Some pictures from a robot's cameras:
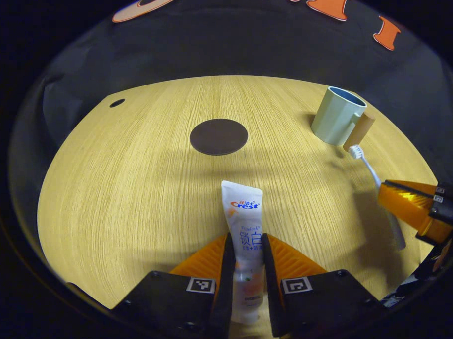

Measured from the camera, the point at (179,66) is 453 mm away.
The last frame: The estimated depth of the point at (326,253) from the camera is 130 mm.
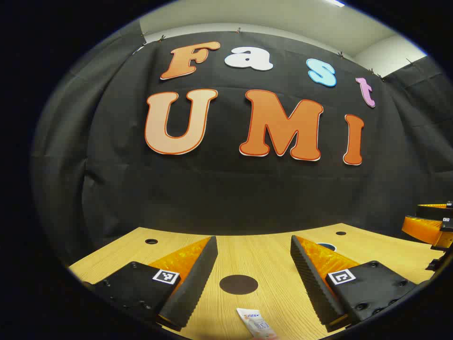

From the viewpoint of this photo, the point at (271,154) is 636 mm away.
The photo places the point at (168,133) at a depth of 633 mm.
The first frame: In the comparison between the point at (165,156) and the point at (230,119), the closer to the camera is the point at (165,156).
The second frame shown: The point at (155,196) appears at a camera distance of 657 mm.
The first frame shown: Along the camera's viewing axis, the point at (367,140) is 258 mm out.
